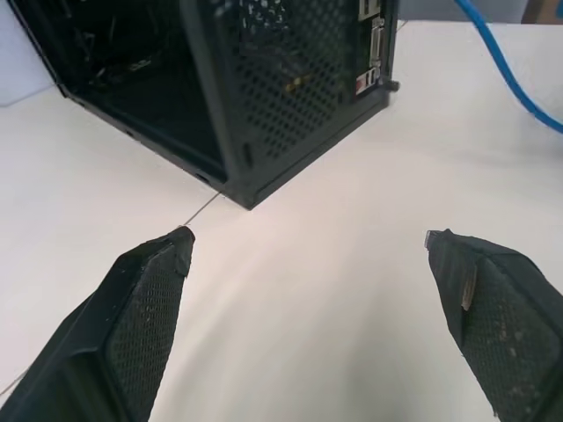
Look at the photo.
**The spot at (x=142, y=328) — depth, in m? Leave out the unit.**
0.068

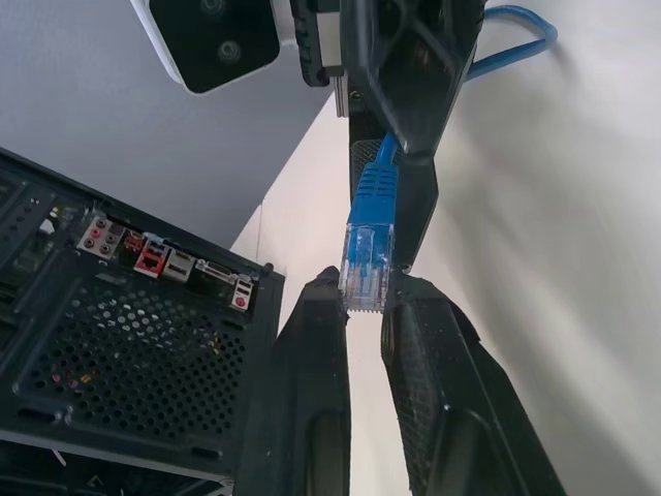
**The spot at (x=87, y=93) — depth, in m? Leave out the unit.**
0.565

